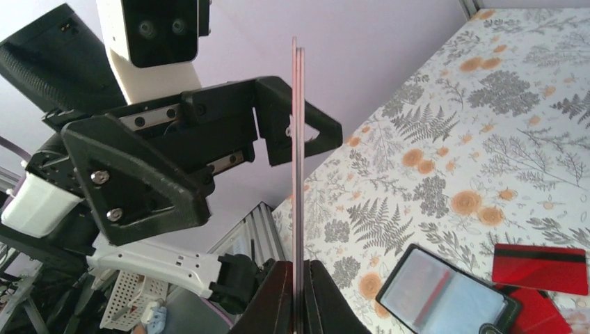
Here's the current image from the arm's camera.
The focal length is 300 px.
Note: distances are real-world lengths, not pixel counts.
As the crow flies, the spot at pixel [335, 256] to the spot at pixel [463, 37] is 56.9 cm.
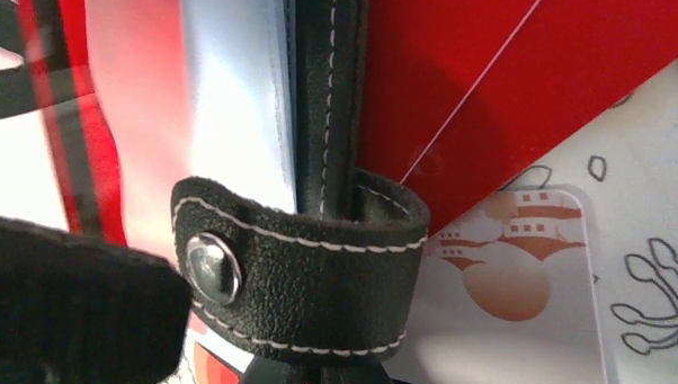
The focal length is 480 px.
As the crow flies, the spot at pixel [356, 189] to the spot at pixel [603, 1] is 4.1 cm.
